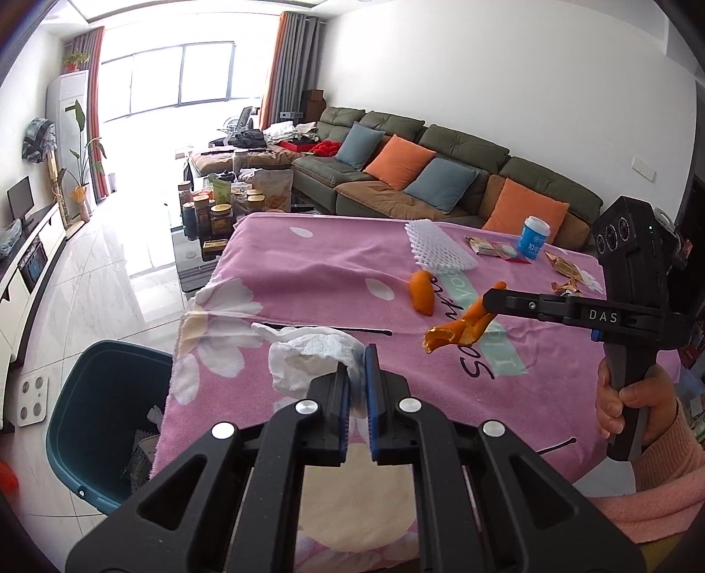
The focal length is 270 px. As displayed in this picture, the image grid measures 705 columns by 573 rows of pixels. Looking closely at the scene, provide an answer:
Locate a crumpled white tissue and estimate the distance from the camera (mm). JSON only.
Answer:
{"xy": [309, 357], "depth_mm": 113}

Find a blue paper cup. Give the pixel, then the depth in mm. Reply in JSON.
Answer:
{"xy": [533, 238], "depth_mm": 440}

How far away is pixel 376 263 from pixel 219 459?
11.57 inches

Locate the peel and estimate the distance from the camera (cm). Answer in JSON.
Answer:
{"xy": [462, 328], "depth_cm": 19.8}

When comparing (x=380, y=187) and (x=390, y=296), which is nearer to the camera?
(x=390, y=296)

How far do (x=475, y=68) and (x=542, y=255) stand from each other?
1.857 m

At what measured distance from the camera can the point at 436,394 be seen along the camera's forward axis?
0.195 metres

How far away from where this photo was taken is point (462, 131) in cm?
166.2

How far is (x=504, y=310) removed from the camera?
0.626 feet

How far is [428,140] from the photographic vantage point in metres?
1.731

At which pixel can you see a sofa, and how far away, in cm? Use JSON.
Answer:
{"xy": [464, 149], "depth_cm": 153.3}

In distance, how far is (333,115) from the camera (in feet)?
8.011

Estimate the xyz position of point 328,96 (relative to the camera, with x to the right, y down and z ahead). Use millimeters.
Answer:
(-343, -2332, 2772)

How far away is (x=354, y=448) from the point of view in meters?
0.153

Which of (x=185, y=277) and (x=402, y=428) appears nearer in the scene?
(x=402, y=428)

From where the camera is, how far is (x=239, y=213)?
963 mm

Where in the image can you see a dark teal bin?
[105, 414]

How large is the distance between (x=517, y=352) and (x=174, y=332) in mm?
1292

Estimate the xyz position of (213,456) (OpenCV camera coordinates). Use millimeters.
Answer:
(-37, 45, 53)

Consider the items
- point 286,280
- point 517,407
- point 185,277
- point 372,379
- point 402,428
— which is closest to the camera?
point 402,428

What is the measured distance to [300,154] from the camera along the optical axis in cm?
215.8

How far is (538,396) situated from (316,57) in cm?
398.1

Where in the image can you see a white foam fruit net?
(435, 251)
